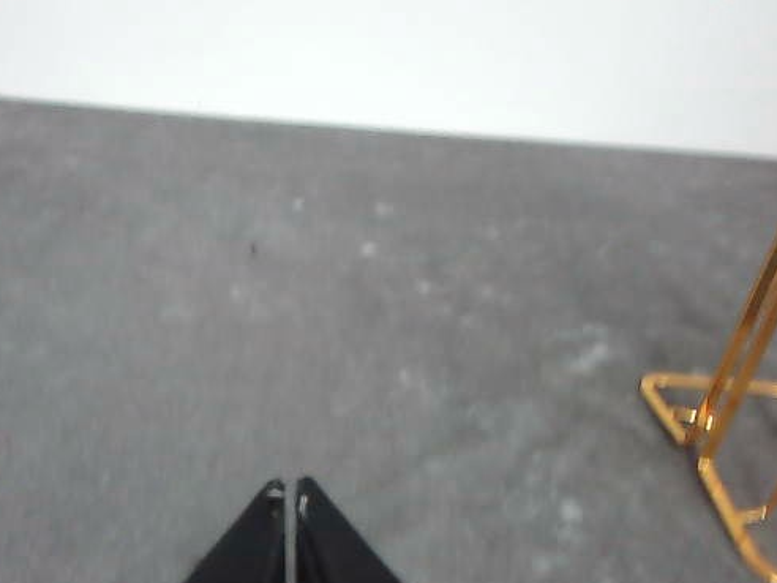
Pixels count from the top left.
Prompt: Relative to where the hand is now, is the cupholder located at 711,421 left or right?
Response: right

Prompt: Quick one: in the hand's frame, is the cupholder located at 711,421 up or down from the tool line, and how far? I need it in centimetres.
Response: 8.0 cm down

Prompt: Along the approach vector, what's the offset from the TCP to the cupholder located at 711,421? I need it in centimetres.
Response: 18.1 cm

